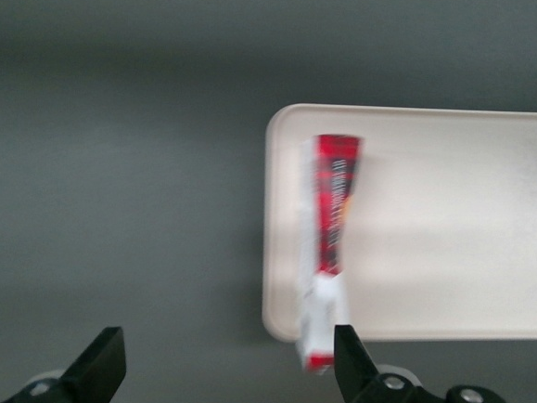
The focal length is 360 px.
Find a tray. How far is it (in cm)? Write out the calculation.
Location: (453, 227)
Opposite edges: (404, 109), (404, 339)
Span in pixels = 339 - 109 = 230 px
True span: about 26.4 cm
Distance from the camera = focal length * true span / span in pixels = 360 * 26.4 / 230 = 41.3 cm
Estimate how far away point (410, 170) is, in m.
0.404
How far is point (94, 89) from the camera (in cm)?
38.0
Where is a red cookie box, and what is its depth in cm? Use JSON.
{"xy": [333, 237], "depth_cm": 36.5}
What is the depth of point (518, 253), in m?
0.420
